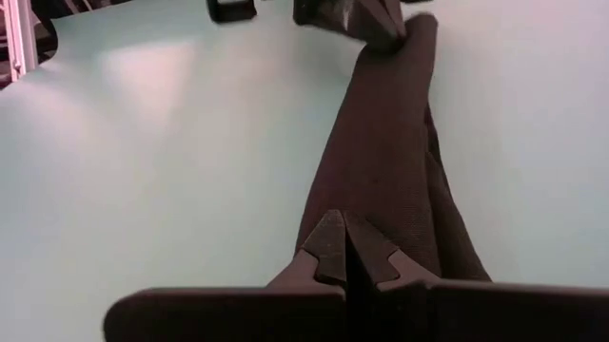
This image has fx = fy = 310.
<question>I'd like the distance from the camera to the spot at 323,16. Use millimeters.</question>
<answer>208 mm or so.</answer>
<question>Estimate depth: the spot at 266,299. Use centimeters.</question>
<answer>Roughly 3.4 cm from the viewpoint.</answer>
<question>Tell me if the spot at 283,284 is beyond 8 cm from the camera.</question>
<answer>No</answer>
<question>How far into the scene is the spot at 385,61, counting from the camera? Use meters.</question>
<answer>About 0.182 m from the camera.</answer>
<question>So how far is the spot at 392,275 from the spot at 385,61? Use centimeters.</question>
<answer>Best guess: 15.1 cm.</answer>
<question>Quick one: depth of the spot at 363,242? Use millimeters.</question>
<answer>78 mm from the camera.</answer>
